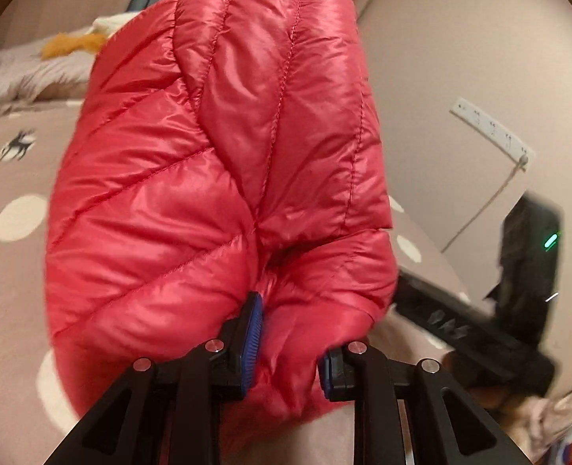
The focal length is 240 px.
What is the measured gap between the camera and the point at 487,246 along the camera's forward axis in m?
0.668

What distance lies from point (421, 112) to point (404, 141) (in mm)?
169

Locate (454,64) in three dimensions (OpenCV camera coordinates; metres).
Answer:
(0.737, -0.751, 0.683)

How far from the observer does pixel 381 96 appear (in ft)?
3.424

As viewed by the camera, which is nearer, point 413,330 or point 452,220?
point 413,330

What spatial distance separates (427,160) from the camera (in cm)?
87.3

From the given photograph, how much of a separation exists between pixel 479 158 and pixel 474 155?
22 mm

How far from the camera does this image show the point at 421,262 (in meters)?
0.419

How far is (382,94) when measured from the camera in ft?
3.400

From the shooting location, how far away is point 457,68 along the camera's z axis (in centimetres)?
67.8

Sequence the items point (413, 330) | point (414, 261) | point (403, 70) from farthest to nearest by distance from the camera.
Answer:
point (403, 70) → point (414, 261) → point (413, 330)

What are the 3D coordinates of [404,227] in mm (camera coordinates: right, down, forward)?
(270, -12, 508)

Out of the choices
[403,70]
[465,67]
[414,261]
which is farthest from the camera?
[403,70]

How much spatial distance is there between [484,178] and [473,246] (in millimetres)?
265

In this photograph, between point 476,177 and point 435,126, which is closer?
point 476,177

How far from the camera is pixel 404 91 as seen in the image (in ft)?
3.056

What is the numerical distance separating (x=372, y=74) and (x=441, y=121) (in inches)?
20.14

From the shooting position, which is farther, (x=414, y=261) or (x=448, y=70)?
(x=448, y=70)

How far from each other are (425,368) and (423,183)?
3.312 ft

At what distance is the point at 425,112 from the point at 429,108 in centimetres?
3.0

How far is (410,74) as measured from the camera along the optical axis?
34.82 inches

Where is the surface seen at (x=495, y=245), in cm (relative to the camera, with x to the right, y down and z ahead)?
(75.7, 4.1, 63.9)

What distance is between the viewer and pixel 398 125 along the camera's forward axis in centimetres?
98.2
